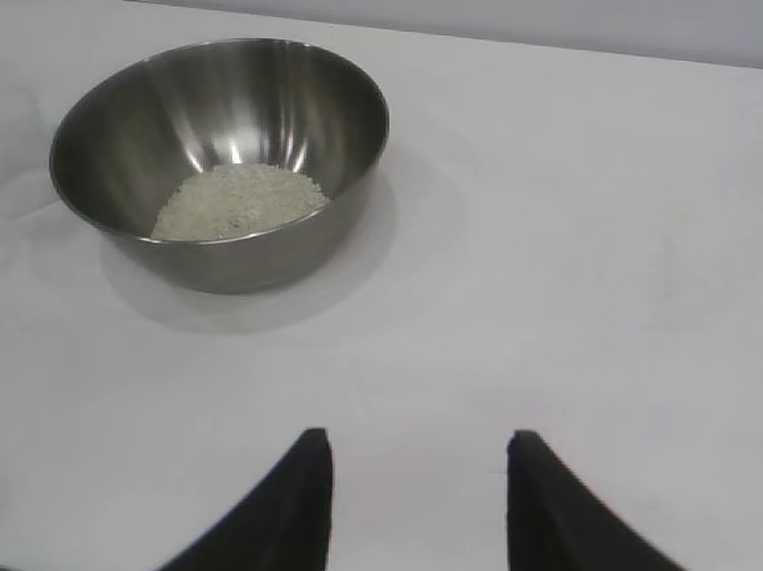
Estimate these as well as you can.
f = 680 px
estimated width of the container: 18.0 centimeters
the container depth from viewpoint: 47.3 centimeters
